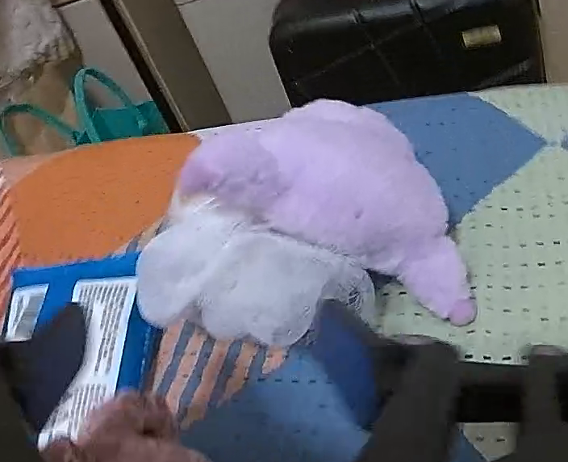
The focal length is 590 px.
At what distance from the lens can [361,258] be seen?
0.185 metres

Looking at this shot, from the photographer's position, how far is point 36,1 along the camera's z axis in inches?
42.36

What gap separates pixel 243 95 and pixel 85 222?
80.2 cm

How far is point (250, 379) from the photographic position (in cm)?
21.5

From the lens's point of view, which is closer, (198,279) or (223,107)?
(198,279)

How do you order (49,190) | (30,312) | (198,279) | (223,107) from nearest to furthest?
(198,279) → (30,312) → (49,190) → (223,107)

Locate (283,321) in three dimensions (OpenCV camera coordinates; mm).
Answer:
(0, 27, 181)

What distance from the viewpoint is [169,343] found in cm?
23.9

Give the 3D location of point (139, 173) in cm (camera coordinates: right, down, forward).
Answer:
(-8.3, -3.3, 33.9)

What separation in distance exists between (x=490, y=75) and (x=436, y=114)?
0.475 metres

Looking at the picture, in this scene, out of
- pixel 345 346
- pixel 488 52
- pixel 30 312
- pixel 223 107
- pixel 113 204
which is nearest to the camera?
pixel 345 346

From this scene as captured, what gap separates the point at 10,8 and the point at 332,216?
1.110 metres

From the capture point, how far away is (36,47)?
110.5cm

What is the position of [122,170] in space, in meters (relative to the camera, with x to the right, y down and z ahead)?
(-0.095, -0.035, 0.345)

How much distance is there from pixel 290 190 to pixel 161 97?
0.733 meters

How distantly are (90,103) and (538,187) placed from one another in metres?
0.933

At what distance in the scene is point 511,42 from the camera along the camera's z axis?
67.5cm

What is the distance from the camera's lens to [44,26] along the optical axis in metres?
1.102

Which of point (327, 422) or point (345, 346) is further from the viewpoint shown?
point (327, 422)

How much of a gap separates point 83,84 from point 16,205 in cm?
58.9

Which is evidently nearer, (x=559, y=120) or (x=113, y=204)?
(x=559, y=120)

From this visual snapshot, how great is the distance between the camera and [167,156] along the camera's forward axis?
34.1cm

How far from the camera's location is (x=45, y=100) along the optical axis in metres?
1.086
